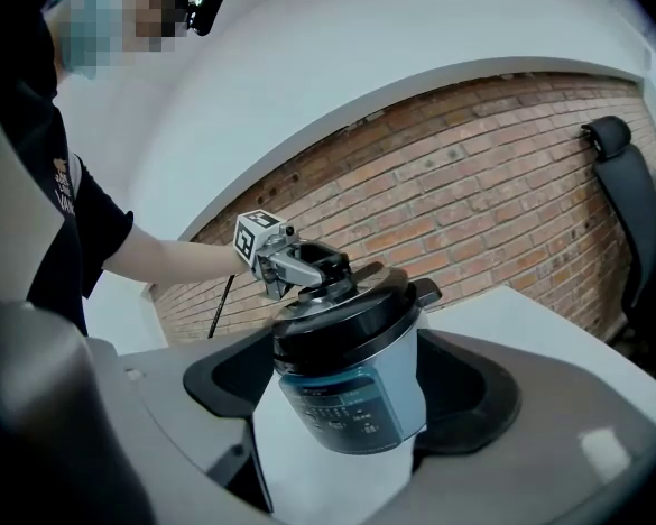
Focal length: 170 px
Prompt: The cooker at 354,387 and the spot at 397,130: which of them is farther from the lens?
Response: The spot at 397,130 lies farther out.

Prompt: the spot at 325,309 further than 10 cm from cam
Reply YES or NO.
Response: YES

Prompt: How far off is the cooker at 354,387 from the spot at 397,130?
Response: Roughly 65.6 cm.

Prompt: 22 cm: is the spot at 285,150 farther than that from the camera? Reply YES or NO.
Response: YES

